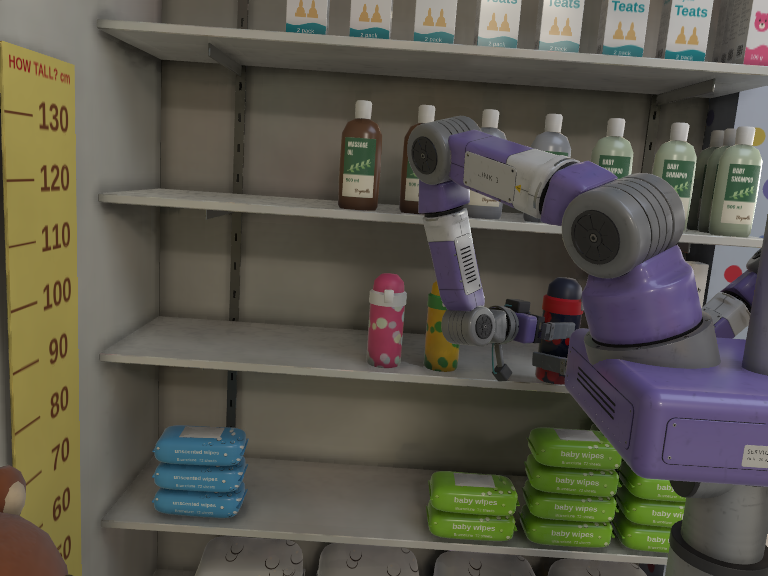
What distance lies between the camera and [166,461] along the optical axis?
1441 millimetres

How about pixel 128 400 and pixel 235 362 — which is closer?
pixel 235 362

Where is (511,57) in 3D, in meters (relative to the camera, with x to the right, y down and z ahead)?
(0.246, -0.444, 1.264)

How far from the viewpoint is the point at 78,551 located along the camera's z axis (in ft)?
4.290

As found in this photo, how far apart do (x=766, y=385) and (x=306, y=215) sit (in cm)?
86.7

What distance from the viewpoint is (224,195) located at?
61.03 inches

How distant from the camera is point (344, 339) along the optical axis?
1.620 meters

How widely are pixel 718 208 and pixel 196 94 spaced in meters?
1.230

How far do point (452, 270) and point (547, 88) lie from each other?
0.782 m

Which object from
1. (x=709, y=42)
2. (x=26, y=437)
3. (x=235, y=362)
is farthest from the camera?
(x=709, y=42)

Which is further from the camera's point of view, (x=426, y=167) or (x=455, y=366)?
(x=455, y=366)

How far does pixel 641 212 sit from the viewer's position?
75.7 centimetres

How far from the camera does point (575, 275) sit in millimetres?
1708

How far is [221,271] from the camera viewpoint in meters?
1.713

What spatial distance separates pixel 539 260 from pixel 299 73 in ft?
2.527

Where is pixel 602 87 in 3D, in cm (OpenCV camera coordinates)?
(52.1, -47.8, 156.4)

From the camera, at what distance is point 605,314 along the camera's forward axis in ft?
2.628

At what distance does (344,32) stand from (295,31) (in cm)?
34.8

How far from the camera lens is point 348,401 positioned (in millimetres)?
1773

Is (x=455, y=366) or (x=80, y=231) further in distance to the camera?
(x=455, y=366)

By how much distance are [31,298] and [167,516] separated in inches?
25.47

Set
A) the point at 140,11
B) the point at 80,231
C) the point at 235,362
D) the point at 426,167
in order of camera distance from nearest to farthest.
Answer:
the point at 426,167, the point at 80,231, the point at 235,362, the point at 140,11

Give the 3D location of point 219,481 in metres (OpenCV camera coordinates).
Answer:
(-0.365, 0.429, 1.453)
